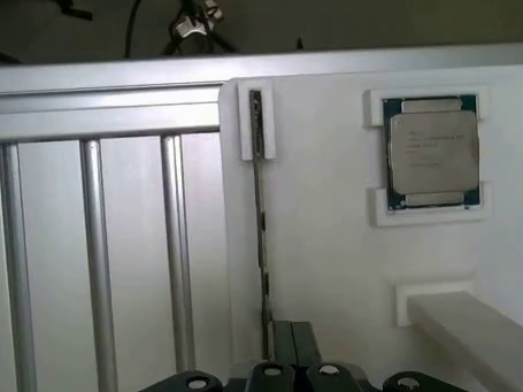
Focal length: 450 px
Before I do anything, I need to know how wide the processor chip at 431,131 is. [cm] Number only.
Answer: 4.3
